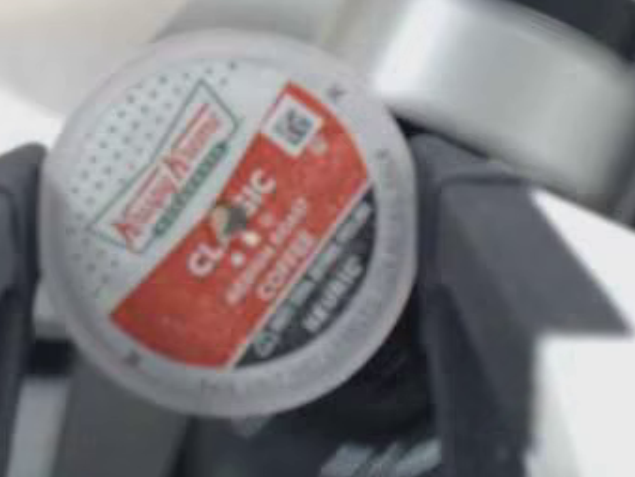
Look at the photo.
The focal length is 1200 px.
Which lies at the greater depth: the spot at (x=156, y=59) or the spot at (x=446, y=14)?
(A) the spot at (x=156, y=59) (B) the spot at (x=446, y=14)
B
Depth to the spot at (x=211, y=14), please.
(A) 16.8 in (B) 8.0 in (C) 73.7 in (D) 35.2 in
A
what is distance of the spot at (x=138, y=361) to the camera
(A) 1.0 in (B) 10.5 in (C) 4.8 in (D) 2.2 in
C
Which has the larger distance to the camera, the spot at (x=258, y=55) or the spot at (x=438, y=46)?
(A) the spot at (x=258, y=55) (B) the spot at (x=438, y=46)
B
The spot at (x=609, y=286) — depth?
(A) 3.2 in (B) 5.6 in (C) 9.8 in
A
